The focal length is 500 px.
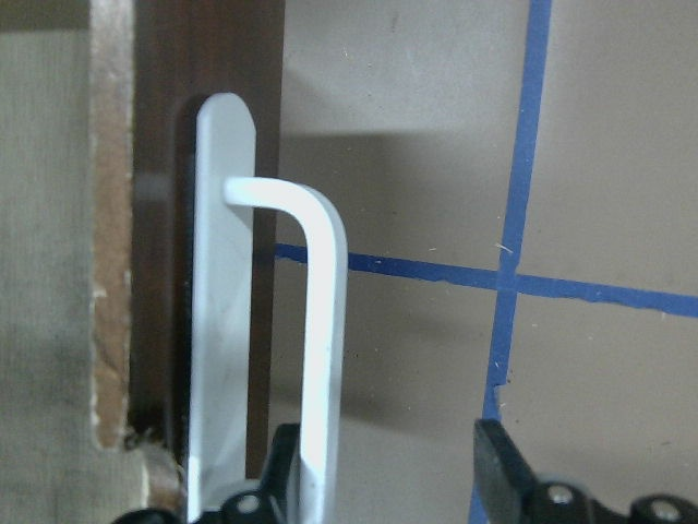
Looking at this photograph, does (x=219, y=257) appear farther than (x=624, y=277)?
No

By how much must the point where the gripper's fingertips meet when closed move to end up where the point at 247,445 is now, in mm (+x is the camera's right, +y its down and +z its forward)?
(-47, 3, 10)

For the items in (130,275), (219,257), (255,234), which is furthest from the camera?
(255,234)

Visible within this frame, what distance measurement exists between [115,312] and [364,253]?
0.559 ft

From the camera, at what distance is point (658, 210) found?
0.23m

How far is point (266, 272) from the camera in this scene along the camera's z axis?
0.19 metres

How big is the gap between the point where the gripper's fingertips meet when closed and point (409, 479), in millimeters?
143

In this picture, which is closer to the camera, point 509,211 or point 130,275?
point 130,275

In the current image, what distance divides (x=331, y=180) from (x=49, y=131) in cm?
13.9

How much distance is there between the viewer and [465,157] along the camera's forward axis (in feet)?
0.86

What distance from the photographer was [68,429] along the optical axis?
200 millimetres

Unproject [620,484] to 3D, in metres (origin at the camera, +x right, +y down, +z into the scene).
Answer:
(0.132, 0.113, 0.251)

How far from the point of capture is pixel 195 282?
147 mm

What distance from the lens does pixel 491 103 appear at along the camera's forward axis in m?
0.26

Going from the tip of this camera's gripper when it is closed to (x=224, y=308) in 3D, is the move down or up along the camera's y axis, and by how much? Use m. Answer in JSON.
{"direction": "up", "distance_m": 0.045}

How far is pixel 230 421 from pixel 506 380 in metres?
0.16

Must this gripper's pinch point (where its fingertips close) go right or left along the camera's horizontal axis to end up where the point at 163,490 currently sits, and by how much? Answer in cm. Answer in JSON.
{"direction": "left", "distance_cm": 6.6}

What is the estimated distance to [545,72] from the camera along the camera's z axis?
24.6cm

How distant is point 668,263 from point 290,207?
0.19 metres

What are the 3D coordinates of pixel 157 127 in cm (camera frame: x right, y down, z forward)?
(-5.2, -3.5, 13.2)

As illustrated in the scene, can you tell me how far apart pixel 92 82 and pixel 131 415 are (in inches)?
3.32

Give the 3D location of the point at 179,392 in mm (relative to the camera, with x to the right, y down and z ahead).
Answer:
(-51, 39, 147)

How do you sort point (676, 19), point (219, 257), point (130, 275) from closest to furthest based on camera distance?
point (130, 275), point (219, 257), point (676, 19)

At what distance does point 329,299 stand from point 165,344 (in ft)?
0.16

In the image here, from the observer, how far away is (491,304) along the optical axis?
263 millimetres

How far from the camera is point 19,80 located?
19.2 cm

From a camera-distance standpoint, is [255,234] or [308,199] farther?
[255,234]
